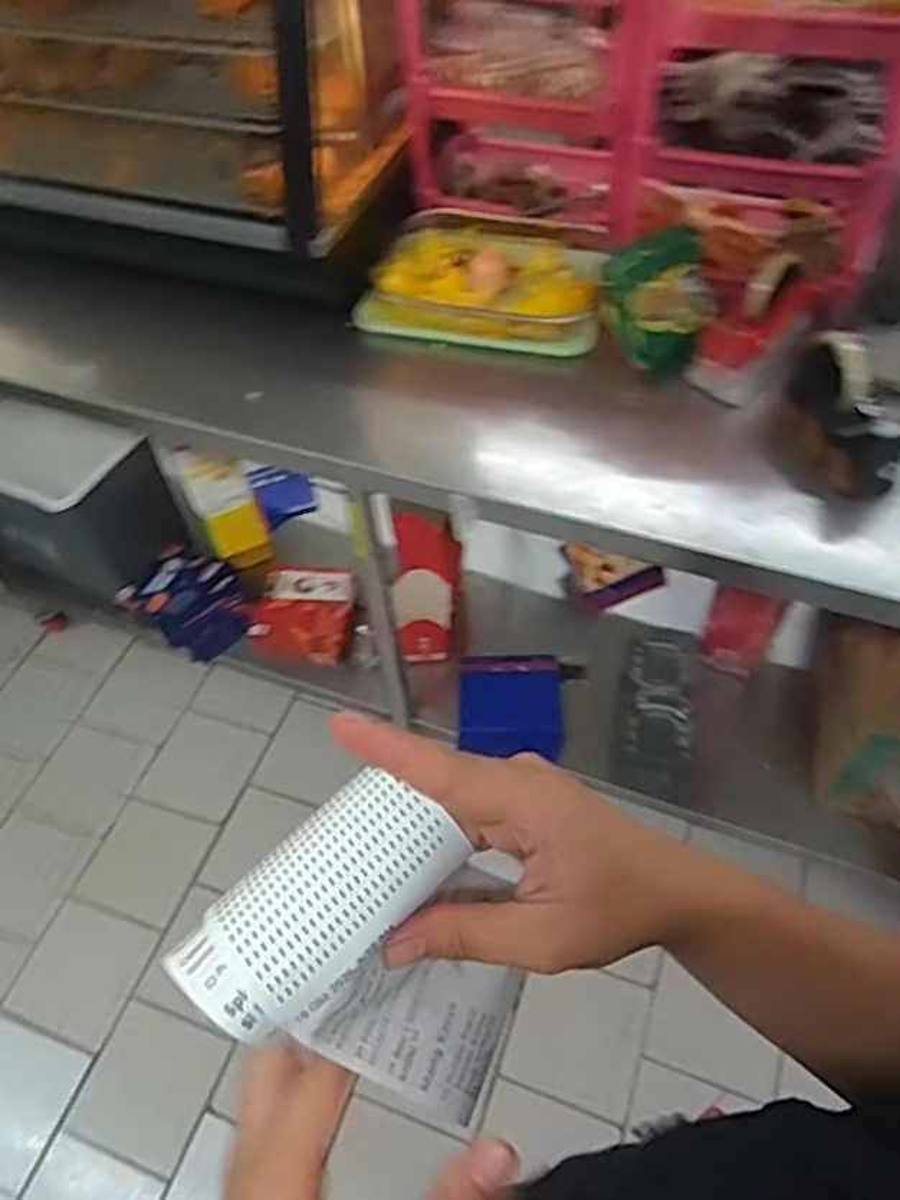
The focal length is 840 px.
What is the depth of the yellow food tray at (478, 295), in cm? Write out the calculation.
Endpoints: (359, 300), (599, 330)
Physical span: about 31.8 cm
Span in pixels = sqrt((599 - 359)^2 + (330 - 300)^2) = 242 px
Depth = focal length * physical span / span in pixels = 840 * 31.8 / 242 = 110.4 cm
